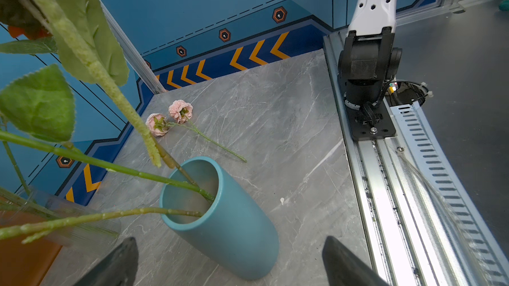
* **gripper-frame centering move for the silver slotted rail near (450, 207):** 311 mm right, 113 mm down.
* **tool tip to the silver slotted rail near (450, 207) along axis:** 133 mm.
